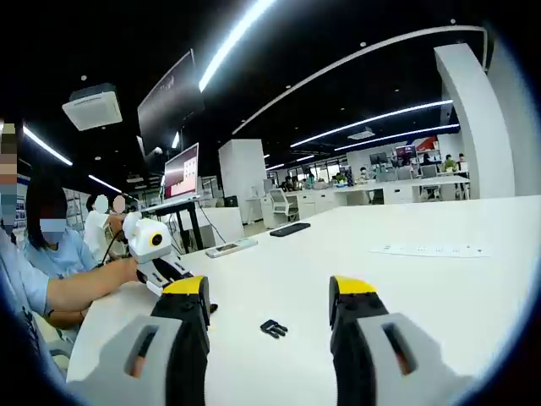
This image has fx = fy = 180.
From the lens, pixel column 237, row 153 is about 4.926 meters away.
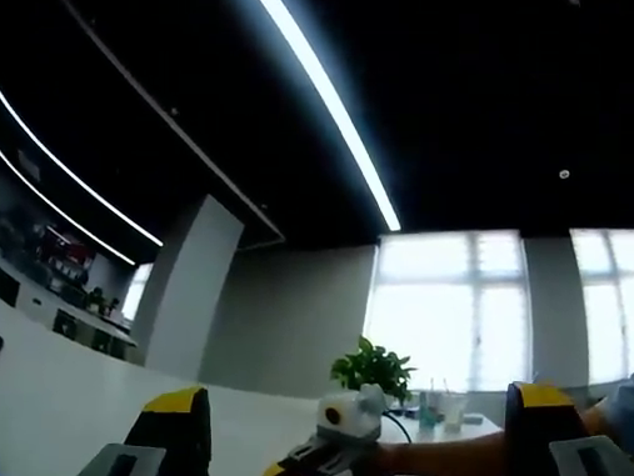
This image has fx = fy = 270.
From the lens, the potted plant at column 370, row 370 is about 1.000 meters away.
